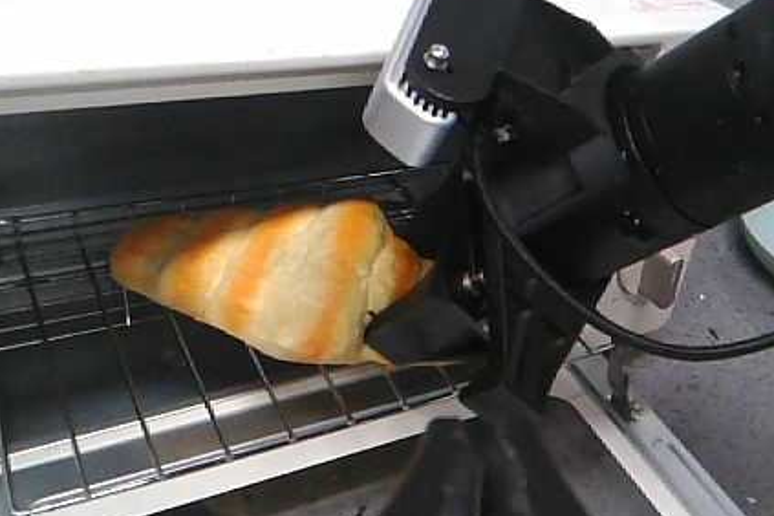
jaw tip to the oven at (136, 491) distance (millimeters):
268
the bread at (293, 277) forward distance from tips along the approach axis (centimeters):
21.2
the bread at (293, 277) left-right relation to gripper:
left
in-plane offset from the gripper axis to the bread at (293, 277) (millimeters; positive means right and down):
[-68, 63]
